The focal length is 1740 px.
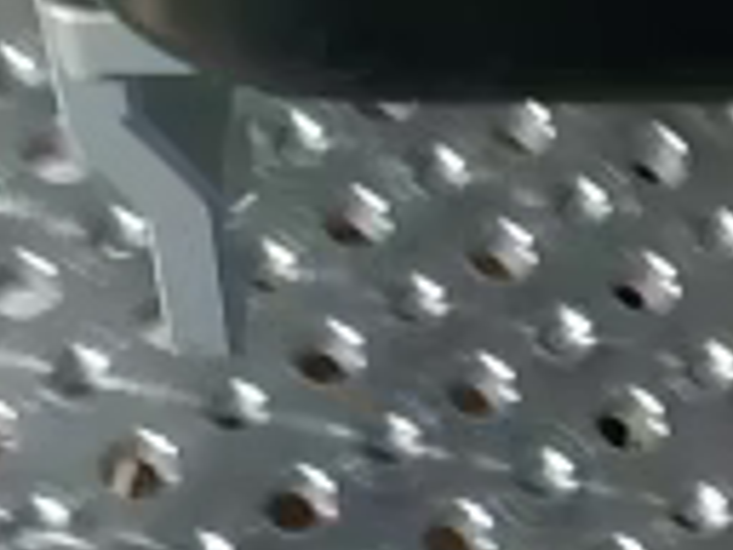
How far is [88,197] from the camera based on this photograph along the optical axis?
0.23m

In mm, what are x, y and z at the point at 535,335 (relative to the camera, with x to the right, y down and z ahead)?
(22, 8, 230)

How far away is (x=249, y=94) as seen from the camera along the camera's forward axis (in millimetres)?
239

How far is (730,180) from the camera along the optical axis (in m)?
0.24

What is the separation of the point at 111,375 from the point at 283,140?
0.04 meters

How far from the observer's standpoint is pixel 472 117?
0.24 m

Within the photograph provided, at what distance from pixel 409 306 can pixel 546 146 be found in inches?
1.24

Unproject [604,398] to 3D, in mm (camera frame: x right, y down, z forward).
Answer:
(31, 16, 228)

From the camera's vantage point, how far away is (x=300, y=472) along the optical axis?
0.22m

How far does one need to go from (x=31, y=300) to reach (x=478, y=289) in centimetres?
5.8

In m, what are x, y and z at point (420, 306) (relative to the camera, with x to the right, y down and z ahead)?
(0.007, 0.004, 0.232)

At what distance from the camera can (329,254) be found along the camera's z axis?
0.23 metres

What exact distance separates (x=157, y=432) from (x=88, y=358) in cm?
1.3

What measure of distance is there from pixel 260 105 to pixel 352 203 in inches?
0.74

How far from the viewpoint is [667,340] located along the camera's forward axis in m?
0.23

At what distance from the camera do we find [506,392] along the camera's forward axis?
226mm

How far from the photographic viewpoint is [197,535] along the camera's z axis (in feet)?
0.70
